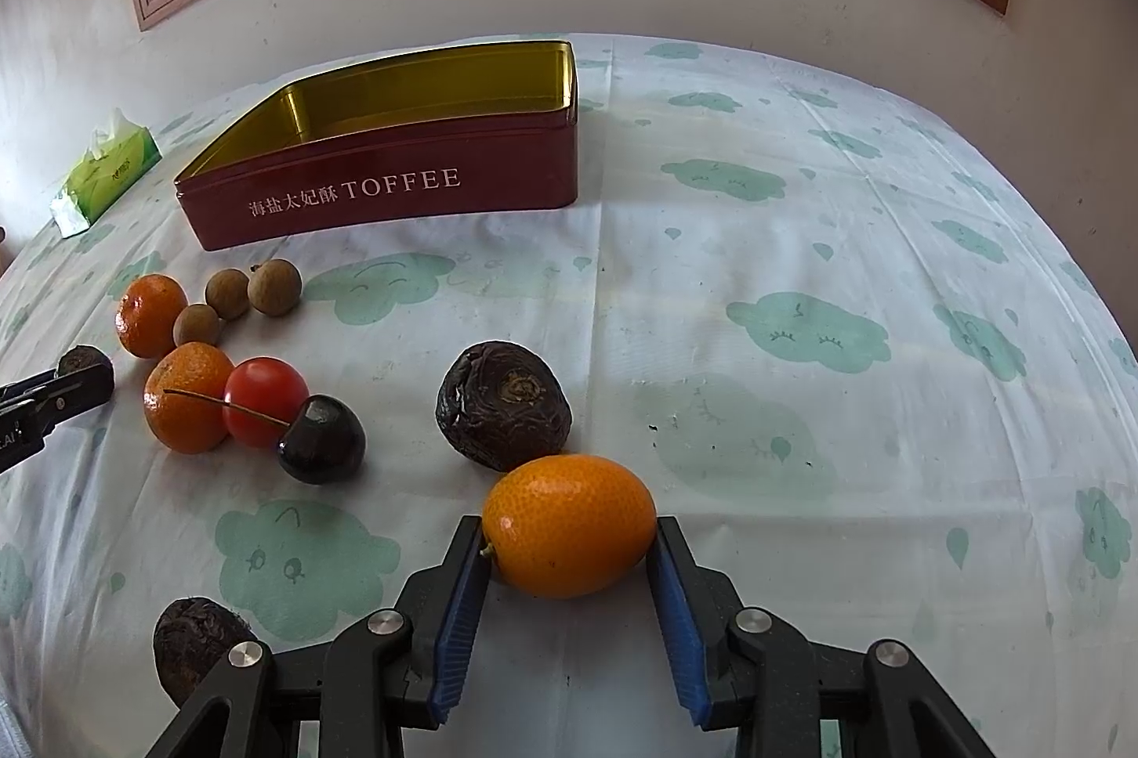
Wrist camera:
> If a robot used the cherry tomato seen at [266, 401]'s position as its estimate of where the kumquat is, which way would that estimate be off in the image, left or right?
left
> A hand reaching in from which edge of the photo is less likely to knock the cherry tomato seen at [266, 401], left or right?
right
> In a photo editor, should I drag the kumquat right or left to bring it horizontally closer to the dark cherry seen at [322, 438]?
left
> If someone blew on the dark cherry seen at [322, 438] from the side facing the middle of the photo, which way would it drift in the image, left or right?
left
